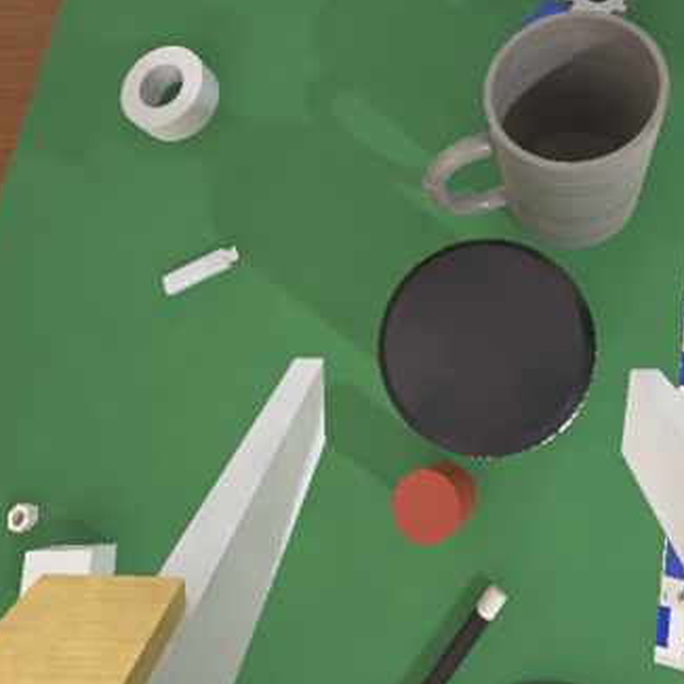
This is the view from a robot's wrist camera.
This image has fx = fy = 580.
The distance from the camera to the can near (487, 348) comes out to 19 cm.
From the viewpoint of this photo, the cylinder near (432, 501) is 25 cm away.
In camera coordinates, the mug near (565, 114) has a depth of 27 cm.
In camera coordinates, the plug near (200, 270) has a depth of 36 cm.
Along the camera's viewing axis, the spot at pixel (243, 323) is 35 cm out.
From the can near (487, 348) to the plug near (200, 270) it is 22 cm.
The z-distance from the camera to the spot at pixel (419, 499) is 25 cm.
